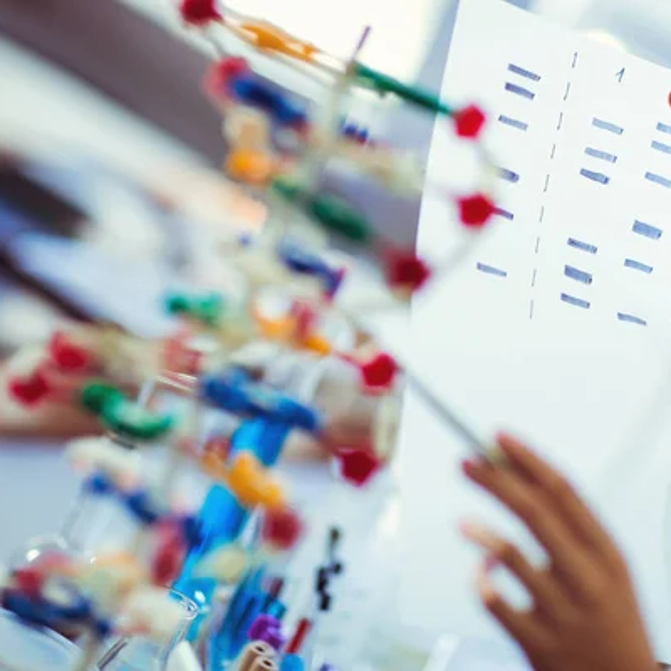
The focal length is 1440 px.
Distance of the yellow plastic object seen at <277, 41> relative to the point at <557, 430>? Measure in metres. Just the number.
Answer:
0.293
From the camera's point of view, is the point at <592, 492> or the yellow plastic object seen at <277, 41> farther away?
Answer:
point at <592, 492>
Under 0.4 m from the camera, the point at <660, 239>?
Answer:
no
Distance of the point at <592, 492> relative to the point at <660, 239>? Measure in metres. Just the number.
Answer:
0.164
distance from camera to the point at <423, 502>? Measure in metres. Just the number.
Answer:
0.865
